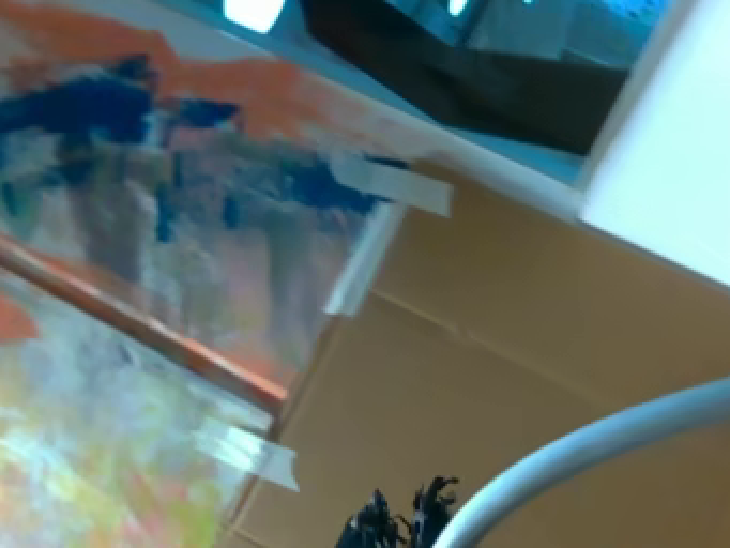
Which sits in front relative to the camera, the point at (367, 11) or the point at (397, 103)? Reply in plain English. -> The point at (367, 11).
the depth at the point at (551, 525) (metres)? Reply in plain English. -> It's roughly 0.905 meters from the lens.
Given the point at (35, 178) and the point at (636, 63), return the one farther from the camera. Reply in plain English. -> The point at (35, 178), by depth.
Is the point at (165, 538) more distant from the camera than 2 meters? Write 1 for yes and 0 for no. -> 0
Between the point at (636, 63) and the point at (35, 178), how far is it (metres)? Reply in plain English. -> 0.887 meters or so.
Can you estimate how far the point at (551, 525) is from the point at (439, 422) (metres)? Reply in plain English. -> It comes to 0.200 meters.
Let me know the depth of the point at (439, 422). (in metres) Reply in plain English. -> About 0.952 meters.
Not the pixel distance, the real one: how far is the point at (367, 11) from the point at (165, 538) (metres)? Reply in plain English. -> Just about 0.751 meters.
